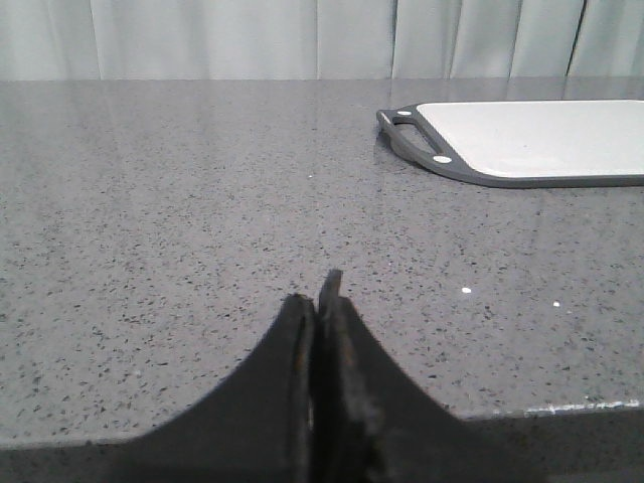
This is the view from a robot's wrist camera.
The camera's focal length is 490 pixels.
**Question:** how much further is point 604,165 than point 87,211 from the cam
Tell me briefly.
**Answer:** Roughly 6.6 cm.

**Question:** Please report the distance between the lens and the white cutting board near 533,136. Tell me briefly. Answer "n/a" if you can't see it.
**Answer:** Maybe 47.6 cm.

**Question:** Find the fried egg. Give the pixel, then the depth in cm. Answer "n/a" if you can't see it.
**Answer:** n/a

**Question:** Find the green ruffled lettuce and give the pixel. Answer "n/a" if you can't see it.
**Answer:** n/a

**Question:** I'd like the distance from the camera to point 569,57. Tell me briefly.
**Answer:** The camera is 77.0 cm from point 569,57.

